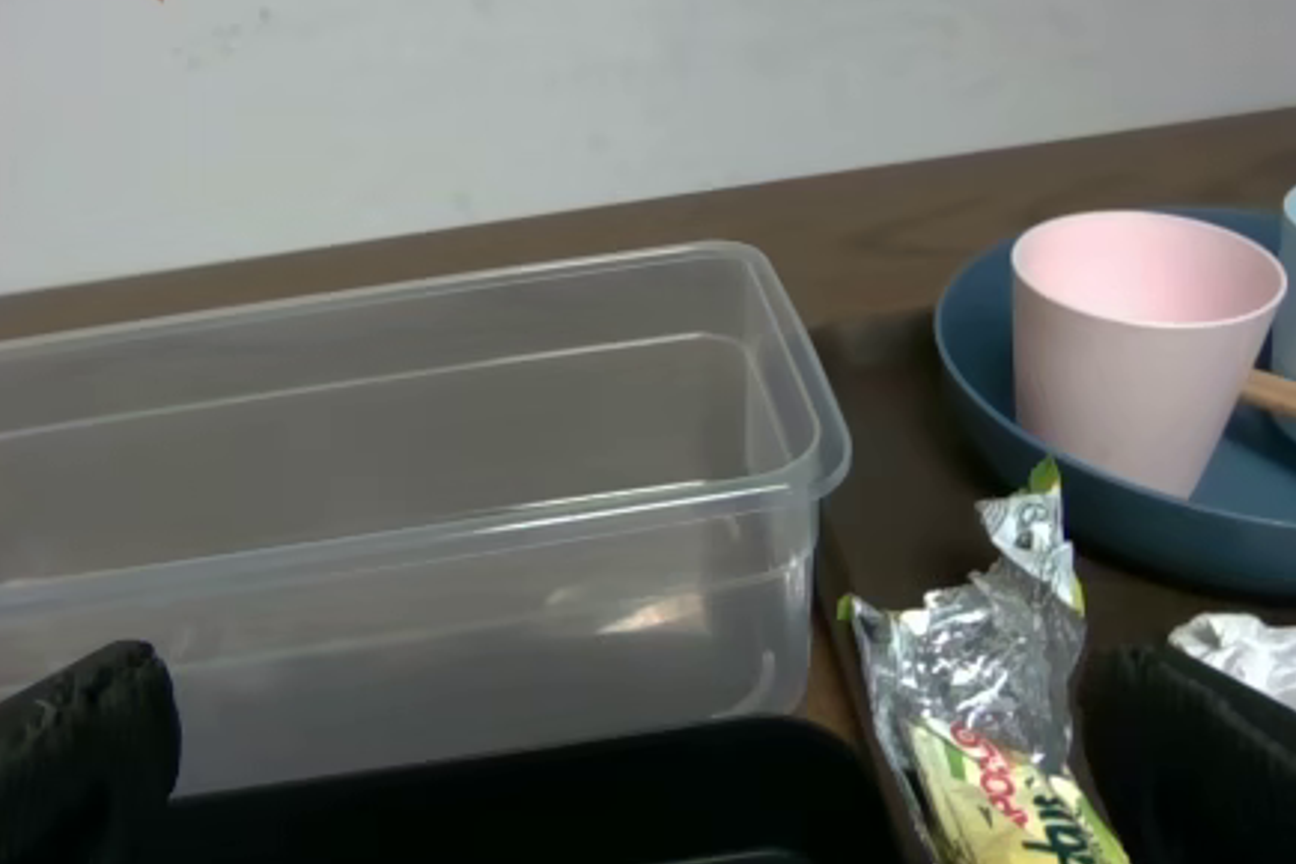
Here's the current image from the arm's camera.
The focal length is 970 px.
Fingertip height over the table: 16.0 cm
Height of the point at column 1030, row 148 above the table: 0.0 cm
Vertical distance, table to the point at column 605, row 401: 4.2 cm
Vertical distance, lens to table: 23.7 cm
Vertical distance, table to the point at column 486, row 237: 0.0 cm
